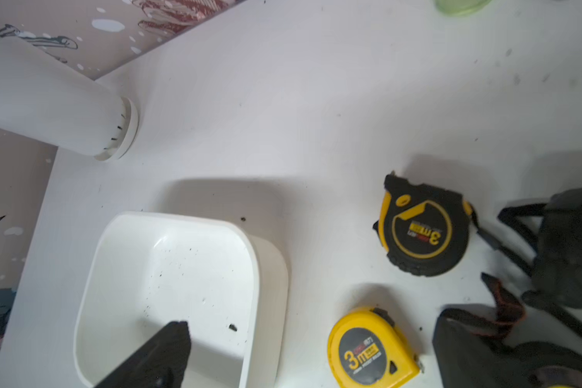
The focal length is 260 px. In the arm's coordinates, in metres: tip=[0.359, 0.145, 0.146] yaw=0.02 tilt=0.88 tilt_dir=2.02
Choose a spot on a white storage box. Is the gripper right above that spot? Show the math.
White storage box: at (175, 267)
Where the gripper would land: (386, 302)
Offset right in the picture ≈ -0.260 m
Offset up in the picture ≈ 0.025 m
Picture right, in the arm's axes = (cos(yaw), sin(yaw)) = (cos(0.02), sin(0.02)) = (1.000, 0.020)
Picture up, in the arm's axes = (-sin(yaw), cos(yaw)) = (-0.020, 1.000)
Move = offset right × picture right + offset up × picture up = -0.260 × (1.000, 0.020) + 0.025 × (-0.020, 1.000) = (-0.261, 0.020) m
Target = tip + move = (0.359, 0.145) + (-0.261, 0.020) = (0.098, 0.165) m
Distance to move = √((-0.261)² + 0.020²) = 0.262 m
Lined up (within 0.02 m)? 0.262 ≥ 0.02, so no
